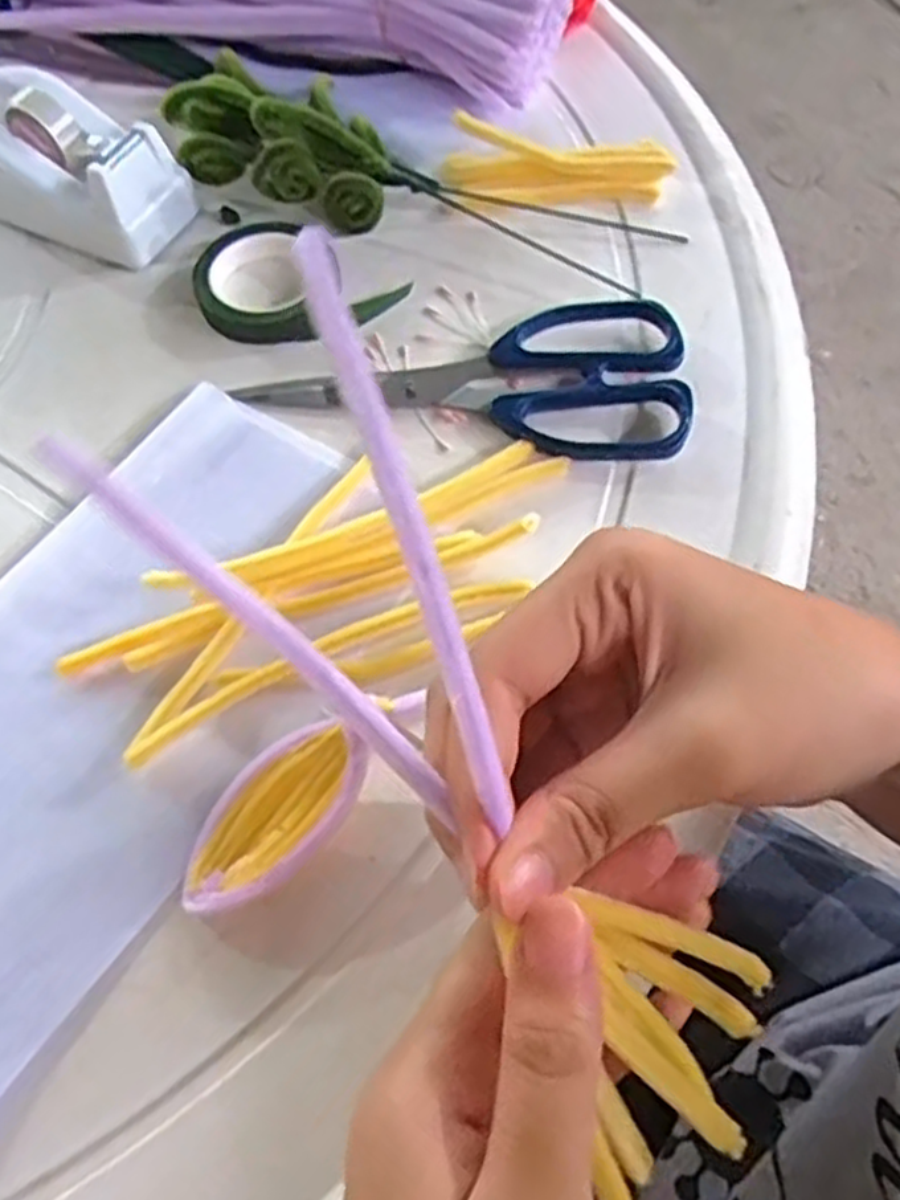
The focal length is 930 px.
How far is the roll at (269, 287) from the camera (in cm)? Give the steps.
Opposite edges: (192, 283), (413, 283)
Actual span across the view ≈ 9.3 cm
Span in the image = 413 - 192 = 221 px
Distance from the camera = focal length · actual span / span in the image = 930 · 9.3 / 221 = 39.1 cm
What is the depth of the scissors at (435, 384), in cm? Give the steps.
Opposite edges: (230, 393), (692, 393)
Actual span across the view ≈ 18.1 cm
Span in the image = 692 - 230 = 462 px
Distance from the camera = focal length · actual span / span in the image = 930 · 18.1 / 462 = 36.4 cm
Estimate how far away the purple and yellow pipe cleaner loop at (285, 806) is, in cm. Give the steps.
Opposite edges: (356, 737), (184, 908)
Actual span across the view ≈ 7.2 cm
Span in the image = √((356 - 184)² + (908 - 737)²) = 243 px
Distance from the camera = focal length · actual span / span in the image = 930 · 7.2 / 243 = 27.6 cm
